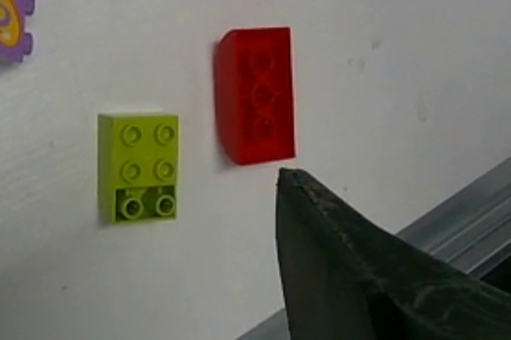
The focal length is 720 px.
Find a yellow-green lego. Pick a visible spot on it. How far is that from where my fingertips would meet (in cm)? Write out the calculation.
Where the fingertips would meet: at (131, 184), depth ≈ 14.9 cm
Yellow-green lego: at (136, 142), depth ≈ 31.5 cm
Forward = object depth − fingertip depth = 31.5 − 14.9 = 16.6 cm
Right of the fingertips ≈ -0.3 cm
Down from the fingertips ≈ 0.1 cm
Distance = √(forward² + right² + down²) = √(16.6² + (-0.3)² + 0.1²) = 16.6 cm
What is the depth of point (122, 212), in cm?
31.6
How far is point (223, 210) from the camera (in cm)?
36.1
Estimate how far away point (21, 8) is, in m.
0.280
